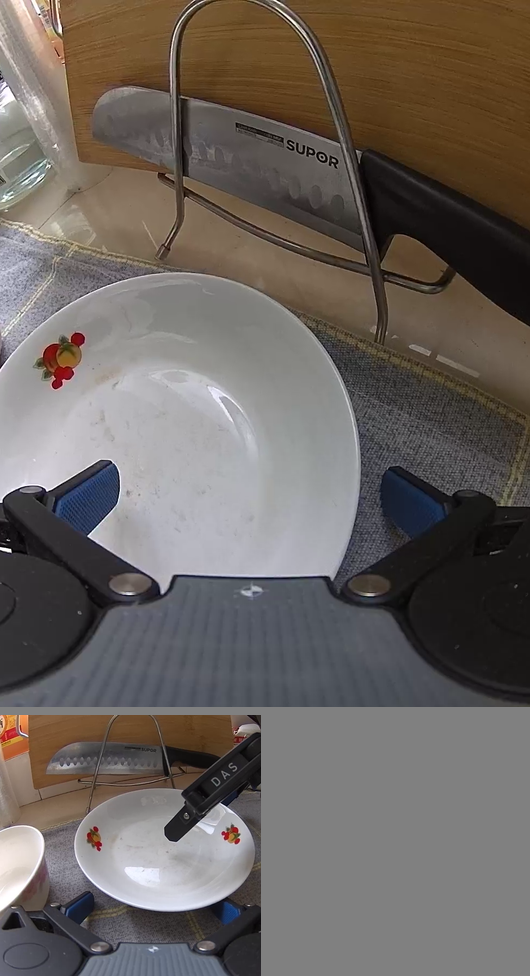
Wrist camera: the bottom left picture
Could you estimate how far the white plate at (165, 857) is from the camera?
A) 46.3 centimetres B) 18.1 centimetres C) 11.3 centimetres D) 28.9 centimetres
B) 18.1 centimetres
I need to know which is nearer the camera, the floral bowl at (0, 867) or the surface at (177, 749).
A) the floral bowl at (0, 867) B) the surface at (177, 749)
A) the floral bowl at (0, 867)
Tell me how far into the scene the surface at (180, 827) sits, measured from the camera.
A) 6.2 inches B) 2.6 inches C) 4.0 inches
A) 6.2 inches
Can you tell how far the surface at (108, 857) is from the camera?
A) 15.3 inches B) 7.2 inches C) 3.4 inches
B) 7.2 inches
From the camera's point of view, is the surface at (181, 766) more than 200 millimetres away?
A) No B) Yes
B) Yes
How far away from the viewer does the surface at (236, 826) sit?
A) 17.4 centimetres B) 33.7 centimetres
A) 17.4 centimetres
